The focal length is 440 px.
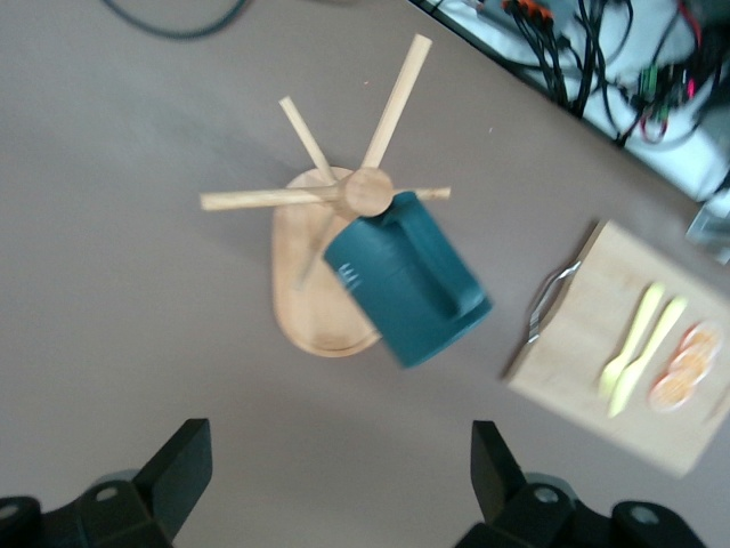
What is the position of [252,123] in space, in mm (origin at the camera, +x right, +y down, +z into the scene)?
(-126, -168, 478)

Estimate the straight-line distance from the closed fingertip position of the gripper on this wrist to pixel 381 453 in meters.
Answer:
0.43

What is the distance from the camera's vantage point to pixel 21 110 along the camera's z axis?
0.44 meters

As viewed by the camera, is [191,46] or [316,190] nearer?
[316,190]

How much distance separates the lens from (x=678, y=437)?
2.037ft

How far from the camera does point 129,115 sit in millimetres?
457

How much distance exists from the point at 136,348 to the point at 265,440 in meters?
0.18

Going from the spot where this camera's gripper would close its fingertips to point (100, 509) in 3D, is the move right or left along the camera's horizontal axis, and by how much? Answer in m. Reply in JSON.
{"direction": "left", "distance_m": 0.050}

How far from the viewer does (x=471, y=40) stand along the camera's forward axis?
0.51 m

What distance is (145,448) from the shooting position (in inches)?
20.30

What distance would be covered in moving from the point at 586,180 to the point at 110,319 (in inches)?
23.12

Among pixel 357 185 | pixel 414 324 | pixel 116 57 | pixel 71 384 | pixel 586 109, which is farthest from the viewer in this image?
pixel 586 109

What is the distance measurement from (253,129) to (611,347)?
521 mm

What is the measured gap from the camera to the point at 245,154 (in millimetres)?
482

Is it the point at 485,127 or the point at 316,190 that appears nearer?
the point at 316,190

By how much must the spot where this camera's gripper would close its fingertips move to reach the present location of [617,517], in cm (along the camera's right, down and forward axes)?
(6.5, -1.0, -6.8)

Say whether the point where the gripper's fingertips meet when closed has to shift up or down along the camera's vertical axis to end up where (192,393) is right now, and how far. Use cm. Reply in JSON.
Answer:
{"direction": "down", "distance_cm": 7.1}

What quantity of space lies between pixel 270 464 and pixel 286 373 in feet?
0.39

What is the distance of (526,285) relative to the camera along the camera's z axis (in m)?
0.56

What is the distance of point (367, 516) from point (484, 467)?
0.52 metres

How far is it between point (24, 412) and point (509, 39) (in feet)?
2.28

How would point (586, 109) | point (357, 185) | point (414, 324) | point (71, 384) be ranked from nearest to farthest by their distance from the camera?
point (357, 185), point (414, 324), point (71, 384), point (586, 109)

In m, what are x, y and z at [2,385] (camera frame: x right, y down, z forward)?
(-0.399, 0.116, 0.479)

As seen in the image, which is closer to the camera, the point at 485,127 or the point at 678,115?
the point at 485,127

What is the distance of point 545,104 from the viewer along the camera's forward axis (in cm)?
52.6

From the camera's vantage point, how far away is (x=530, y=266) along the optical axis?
1.829 ft

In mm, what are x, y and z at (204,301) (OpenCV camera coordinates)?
(-186, 26, 500)
